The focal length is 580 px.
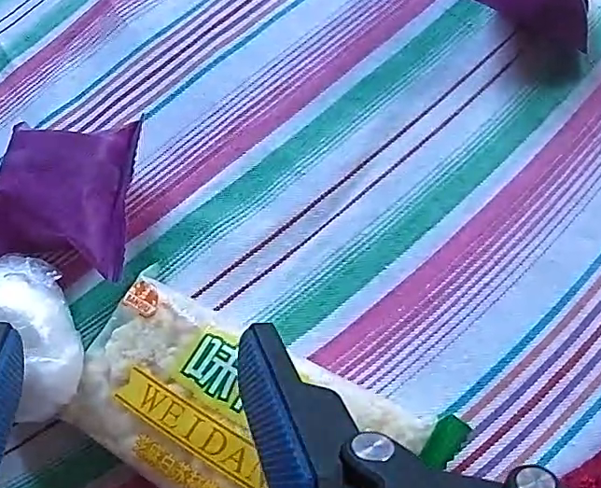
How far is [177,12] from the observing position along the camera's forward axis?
0.744 feet

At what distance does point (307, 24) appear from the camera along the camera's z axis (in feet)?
0.706

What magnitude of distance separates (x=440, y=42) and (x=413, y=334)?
107 millimetres

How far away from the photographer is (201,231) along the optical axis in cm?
19.1

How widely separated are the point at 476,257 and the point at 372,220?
3.6 cm

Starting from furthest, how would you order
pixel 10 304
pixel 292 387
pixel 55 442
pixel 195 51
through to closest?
pixel 195 51 > pixel 55 442 > pixel 10 304 > pixel 292 387

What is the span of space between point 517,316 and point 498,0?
106 millimetres

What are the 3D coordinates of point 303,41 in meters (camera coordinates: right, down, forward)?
(0.004, -0.077, 0.212)

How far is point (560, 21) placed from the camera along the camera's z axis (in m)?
0.186

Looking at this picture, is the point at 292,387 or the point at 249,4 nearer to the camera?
the point at 292,387

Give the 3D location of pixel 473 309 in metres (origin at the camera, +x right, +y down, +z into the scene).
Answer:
(0.054, 0.020, 0.170)

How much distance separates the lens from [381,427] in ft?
0.473

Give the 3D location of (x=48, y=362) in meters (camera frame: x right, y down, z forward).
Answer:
(-0.067, 0.034, 0.144)

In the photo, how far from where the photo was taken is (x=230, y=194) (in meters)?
0.195

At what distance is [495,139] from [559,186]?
0.028 metres

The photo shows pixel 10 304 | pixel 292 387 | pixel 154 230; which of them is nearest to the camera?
pixel 292 387

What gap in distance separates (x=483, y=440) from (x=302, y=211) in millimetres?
93

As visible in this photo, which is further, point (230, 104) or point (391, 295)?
point (230, 104)

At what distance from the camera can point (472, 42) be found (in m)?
0.202

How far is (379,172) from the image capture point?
0.190 m

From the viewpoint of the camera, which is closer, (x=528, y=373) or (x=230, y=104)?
(x=528, y=373)

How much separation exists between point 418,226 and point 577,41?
0.095 meters

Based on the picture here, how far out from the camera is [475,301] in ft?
0.561
